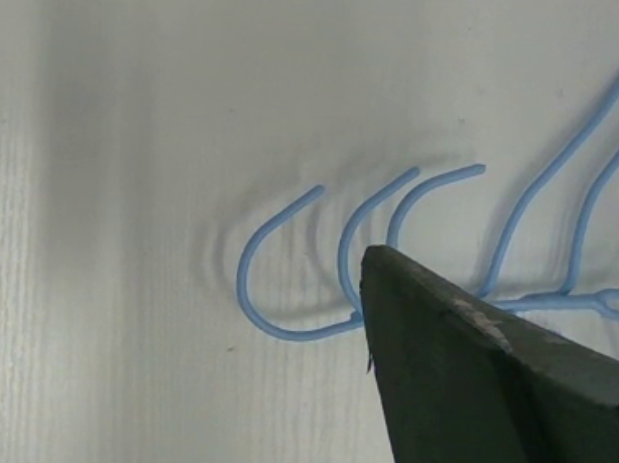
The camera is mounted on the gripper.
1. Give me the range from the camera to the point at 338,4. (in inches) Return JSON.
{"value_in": 10.7}
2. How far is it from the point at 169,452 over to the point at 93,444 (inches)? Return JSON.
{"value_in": 1.2}
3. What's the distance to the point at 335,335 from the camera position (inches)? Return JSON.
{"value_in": 11.4}
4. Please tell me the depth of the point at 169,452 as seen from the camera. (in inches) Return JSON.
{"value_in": 10.9}
